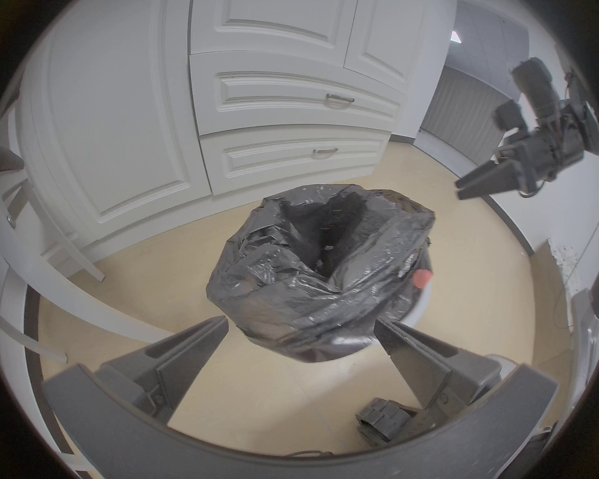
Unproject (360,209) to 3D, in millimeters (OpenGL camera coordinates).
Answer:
(97, 48, -245)

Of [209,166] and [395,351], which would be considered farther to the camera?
[209,166]

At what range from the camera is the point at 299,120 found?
39.1 cm

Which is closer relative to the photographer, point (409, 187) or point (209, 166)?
point (209, 166)

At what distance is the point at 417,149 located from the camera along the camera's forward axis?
1.624 meters

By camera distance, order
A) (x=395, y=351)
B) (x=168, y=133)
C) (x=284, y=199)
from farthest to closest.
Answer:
(x=168, y=133) → (x=284, y=199) → (x=395, y=351)

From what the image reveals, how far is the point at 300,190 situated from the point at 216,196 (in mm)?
348

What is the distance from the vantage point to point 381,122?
52.3cm

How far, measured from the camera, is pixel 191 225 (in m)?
0.464

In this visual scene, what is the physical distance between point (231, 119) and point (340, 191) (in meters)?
0.307

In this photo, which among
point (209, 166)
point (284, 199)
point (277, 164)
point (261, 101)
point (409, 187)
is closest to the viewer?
point (284, 199)

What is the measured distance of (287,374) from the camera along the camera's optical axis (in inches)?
10.39

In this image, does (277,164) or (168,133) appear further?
(277,164)

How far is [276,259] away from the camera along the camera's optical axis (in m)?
0.137

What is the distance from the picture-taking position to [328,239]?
29.3cm

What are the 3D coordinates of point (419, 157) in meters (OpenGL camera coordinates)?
(1.322, 0.901, -1.392)

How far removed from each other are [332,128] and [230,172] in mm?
357

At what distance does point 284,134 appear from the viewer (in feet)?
1.357

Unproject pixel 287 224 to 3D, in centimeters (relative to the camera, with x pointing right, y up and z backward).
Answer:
(-1.6, 2.1, -21.8)

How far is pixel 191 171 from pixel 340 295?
0.444 meters

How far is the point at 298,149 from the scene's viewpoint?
1.562ft

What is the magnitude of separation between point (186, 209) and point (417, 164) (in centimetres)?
175.2

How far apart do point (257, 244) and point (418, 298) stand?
7.16 inches
